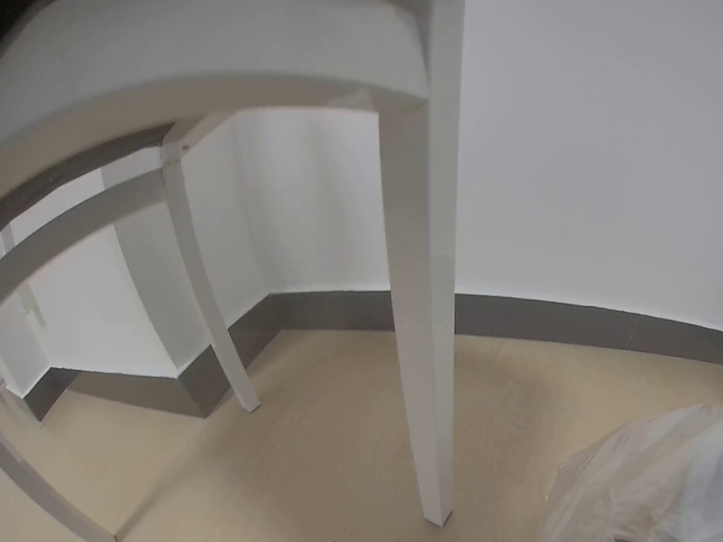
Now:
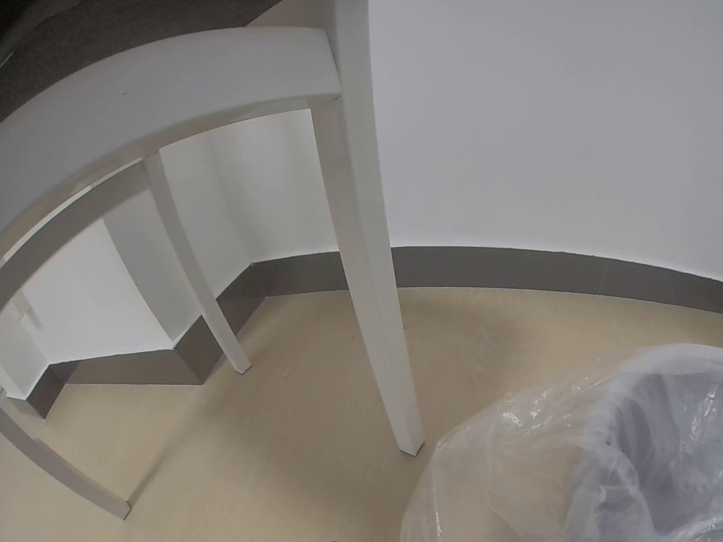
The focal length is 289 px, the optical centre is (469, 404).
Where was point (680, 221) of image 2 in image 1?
[709, 277]
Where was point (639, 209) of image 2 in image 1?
[671, 264]
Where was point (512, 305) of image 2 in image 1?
[541, 359]
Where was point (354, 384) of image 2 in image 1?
[373, 437]
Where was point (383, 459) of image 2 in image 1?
[405, 528]
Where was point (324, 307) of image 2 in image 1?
[342, 347]
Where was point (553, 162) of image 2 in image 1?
[590, 214]
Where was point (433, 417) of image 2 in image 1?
[461, 482]
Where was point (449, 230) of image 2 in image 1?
[480, 278]
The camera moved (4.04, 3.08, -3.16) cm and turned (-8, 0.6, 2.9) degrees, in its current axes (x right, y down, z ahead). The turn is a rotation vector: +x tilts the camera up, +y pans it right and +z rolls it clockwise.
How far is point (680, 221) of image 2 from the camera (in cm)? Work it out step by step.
Match in image 1: (709, 277)
Lens distortion: too large to triangulate
Depth by eye ≈ 46.3 cm
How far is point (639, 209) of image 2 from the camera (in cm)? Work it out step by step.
Match in image 1: (671, 264)
Lens distortion: too large to triangulate
Depth by eye ≈ 45.8 cm
